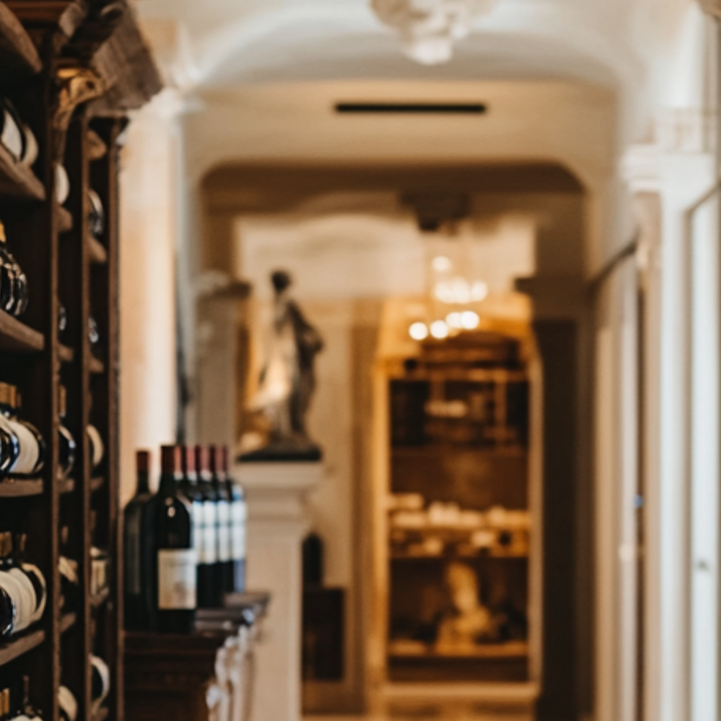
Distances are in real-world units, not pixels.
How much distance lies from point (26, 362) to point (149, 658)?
60.6 inches

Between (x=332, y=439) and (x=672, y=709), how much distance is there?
6.66 metres

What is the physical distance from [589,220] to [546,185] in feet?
1.44

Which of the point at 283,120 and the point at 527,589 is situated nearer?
the point at 283,120

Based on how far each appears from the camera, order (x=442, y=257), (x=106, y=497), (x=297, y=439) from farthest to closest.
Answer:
1. (x=442, y=257)
2. (x=297, y=439)
3. (x=106, y=497)

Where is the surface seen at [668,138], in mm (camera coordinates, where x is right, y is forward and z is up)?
(1216, 7538, 874)

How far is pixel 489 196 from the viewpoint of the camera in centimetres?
1272

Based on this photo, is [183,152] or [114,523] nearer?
[114,523]

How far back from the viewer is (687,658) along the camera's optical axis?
309 inches

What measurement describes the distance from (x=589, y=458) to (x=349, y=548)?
229 cm

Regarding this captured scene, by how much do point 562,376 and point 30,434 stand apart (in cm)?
903

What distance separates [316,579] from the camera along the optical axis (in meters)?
14.0

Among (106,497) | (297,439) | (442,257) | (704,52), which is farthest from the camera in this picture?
(442,257)

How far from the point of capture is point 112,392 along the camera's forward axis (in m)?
5.02

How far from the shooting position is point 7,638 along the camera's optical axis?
11.7ft

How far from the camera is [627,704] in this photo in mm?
9875

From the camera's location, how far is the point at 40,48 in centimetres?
408

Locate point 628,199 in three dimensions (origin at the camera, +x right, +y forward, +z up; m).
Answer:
(1.43, 10.16, 0.85)

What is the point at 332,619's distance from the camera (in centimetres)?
1385

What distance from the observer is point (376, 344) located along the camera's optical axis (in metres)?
13.9

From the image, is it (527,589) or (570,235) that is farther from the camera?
(527,589)

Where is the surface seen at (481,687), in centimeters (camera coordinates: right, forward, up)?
(99, 1511, -265)

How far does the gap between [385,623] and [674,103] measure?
8.29 m
